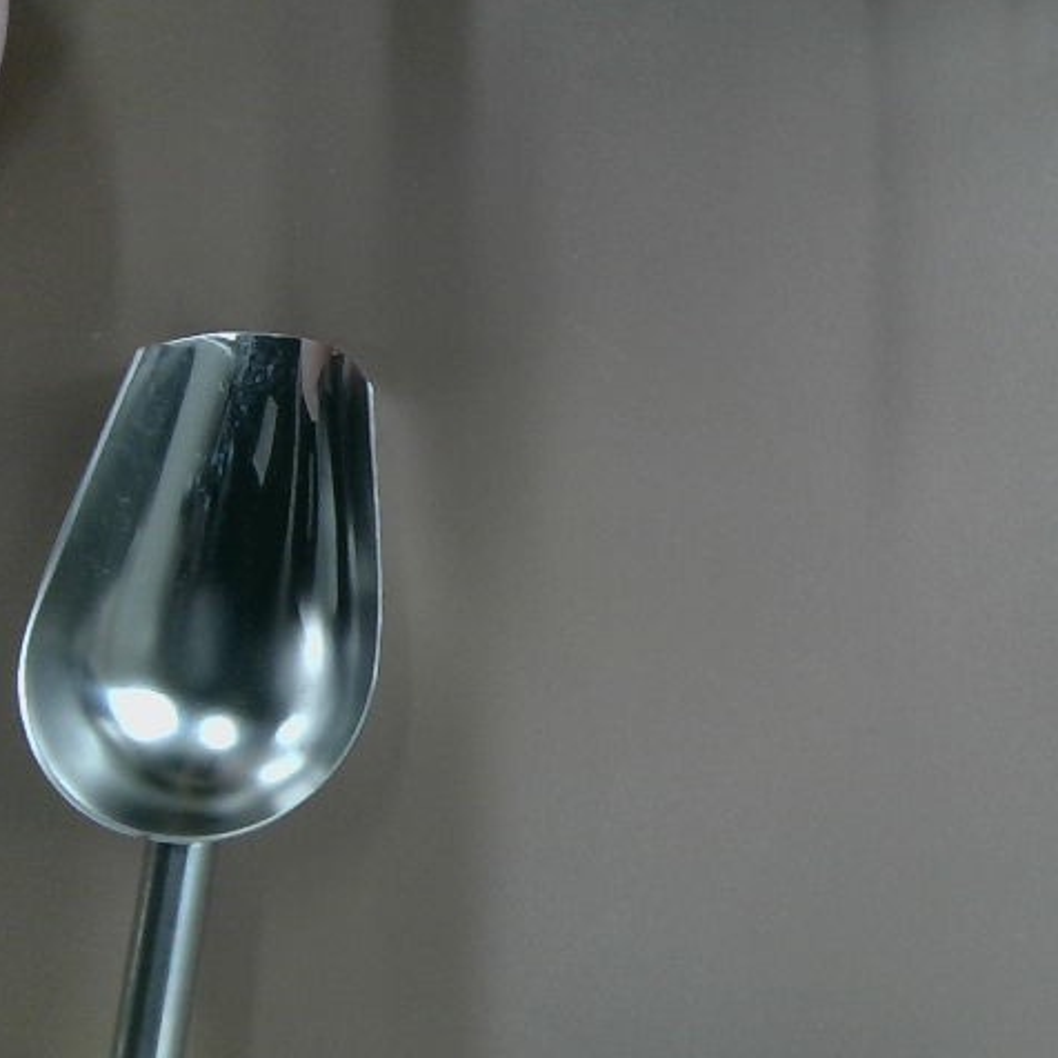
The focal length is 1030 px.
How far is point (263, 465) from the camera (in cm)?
30.4
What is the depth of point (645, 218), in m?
0.326
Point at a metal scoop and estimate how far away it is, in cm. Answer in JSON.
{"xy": [203, 614], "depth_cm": 29.3}
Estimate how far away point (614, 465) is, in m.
0.329
